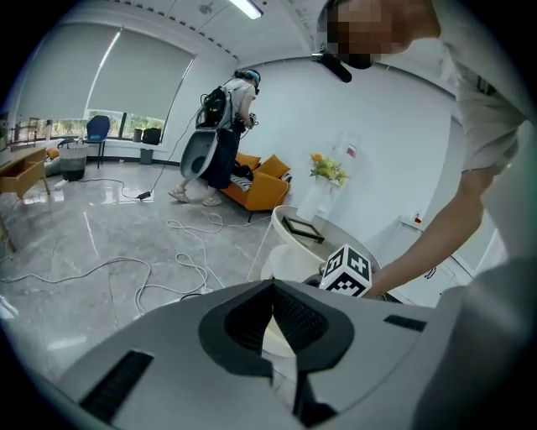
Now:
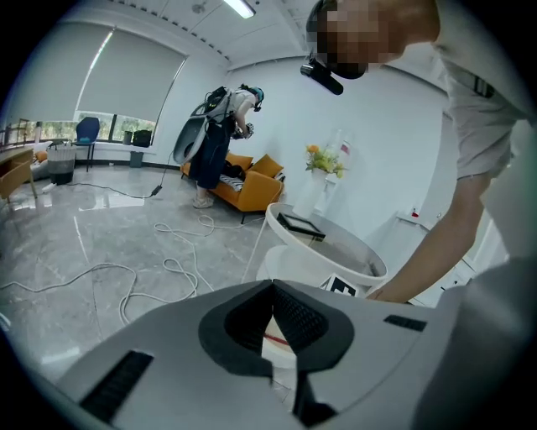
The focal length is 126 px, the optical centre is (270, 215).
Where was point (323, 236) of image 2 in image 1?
[324, 239]
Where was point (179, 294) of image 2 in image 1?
[191, 286]
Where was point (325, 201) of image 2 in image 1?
[330, 203]
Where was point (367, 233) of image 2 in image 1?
[370, 236]
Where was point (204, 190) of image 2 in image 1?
[214, 189]
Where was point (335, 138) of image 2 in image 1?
[341, 141]
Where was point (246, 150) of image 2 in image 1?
[254, 150]
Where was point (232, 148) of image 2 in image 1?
[241, 148]
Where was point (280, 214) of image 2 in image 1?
[284, 218]
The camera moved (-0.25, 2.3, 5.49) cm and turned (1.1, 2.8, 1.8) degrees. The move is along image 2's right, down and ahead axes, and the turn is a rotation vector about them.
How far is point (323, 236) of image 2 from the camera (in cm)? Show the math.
Same point in image 1: (324, 239)
Lens distortion: small
With the camera's turn undone = (324, 239) rotated by (-1.1, -2.8, -1.8) degrees = (318, 239)
Shift in x = 318 - 323 = -5 px, too small to triangulate
Depth by eye: about 43.0 cm
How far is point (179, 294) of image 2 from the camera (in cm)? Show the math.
Same point in image 1: (191, 286)
Lens distortion: too large to triangulate
Depth by eye: about 44.4 cm
